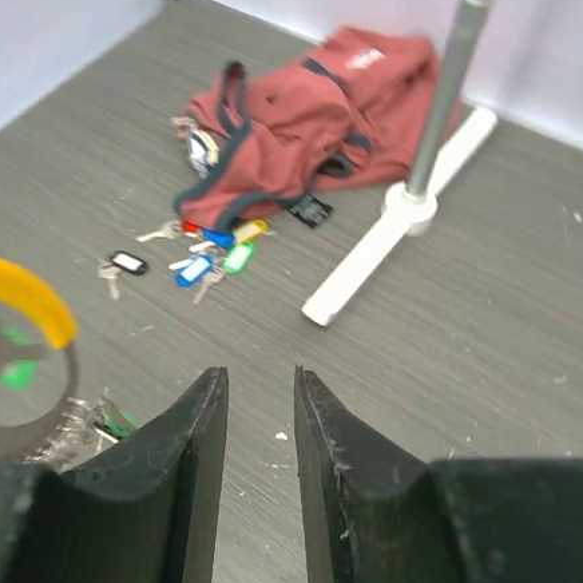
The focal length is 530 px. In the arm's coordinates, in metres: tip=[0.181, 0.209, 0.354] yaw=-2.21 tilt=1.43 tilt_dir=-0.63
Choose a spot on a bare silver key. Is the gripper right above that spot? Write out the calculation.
Bare silver key: at (215, 274)
Going straight down, the gripper lands at: (293, 551)
Error right in the picture ≈ -0.079 m
Error up in the picture ≈ 0.284 m
Picture right, in the arm's axes = (cos(yaw), sin(yaw)) = (cos(-2.21), sin(-2.21)) = (-0.597, -0.803)
Picture up, in the arm's axes = (-sin(yaw), cos(yaw)) = (0.803, -0.597)
Move = error right × picture right + error up × picture up = -0.079 × (-0.597, -0.803) + 0.284 × (0.803, -0.597) = (0.275, -0.106) m
New position = tip + move = (0.181, 0.209) + (0.275, -0.106) = (0.456, 0.103) m
Length of the move = √(0.275² + (-0.106)²) = 0.295 m
Lined up (within 0.02 m)? 0.295 ≥ 0.02, so no
